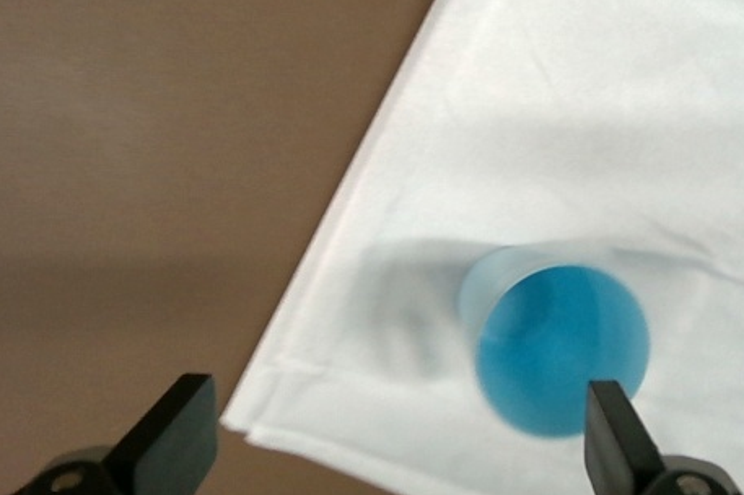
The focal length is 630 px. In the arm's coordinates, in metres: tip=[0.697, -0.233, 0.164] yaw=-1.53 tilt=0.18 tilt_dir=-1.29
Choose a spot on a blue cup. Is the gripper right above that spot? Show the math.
Blue cup: pixel (554, 326)
Where the gripper would land: (367, 276)
Error right in the picture ≈ 0.099 m
Error up in the picture ≈ -0.031 m
Picture right, in the arm's axes = (cos(yaw), sin(yaw)) = (cos(-1.53), sin(-1.53)) = (0.041, -0.999)
Picture up, in the arm's axes = (-sin(yaw), cos(yaw)) = (0.999, 0.041)
Move = error right × picture right + error up × picture up = 0.099 × (0.041, -0.999) + (-0.031) × (0.999, 0.041) = (-0.027, -0.100) m
Goal = tip + move = (0.697, -0.233) + (-0.027, -0.100) = (0.670, -0.333) m
Distance to move = √((-0.027)² + (-0.100)²) = 0.104 m
Lined up (within 0.02 m)? 0.104 ≥ 0.02, so no
